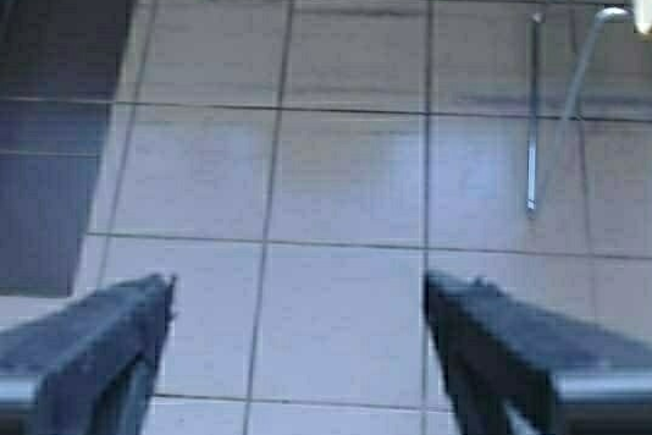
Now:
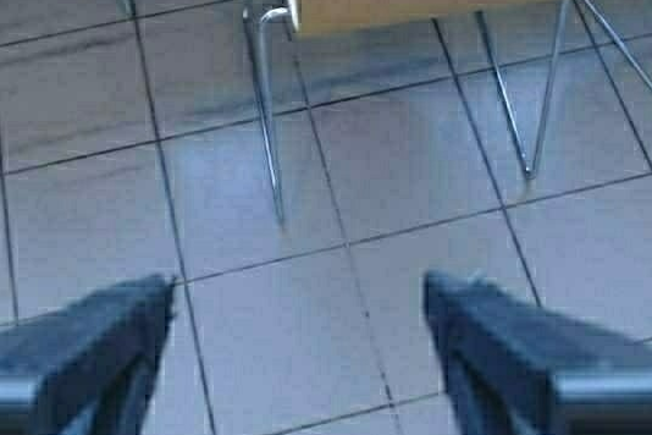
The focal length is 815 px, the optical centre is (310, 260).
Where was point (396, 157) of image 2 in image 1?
out of view
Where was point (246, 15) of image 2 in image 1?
[537, 18]
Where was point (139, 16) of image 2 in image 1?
out of view
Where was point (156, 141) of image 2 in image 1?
[426, 114]
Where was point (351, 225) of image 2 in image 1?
[597, 239]
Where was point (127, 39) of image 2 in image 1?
[419, 15]
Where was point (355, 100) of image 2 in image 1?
[628, 122]
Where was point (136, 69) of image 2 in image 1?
[421, 44]
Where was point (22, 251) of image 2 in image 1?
[281, 182]
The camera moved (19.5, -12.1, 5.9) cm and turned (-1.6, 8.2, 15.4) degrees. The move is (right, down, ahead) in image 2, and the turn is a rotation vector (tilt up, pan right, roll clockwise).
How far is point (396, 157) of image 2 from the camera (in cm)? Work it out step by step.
In image 1: out of view, so can't triangulate
Depth by eye: about 146.4 cm
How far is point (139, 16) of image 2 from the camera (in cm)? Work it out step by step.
In image 1: out of view, so can't triangulate
Depth by eye: about 157.2 cm
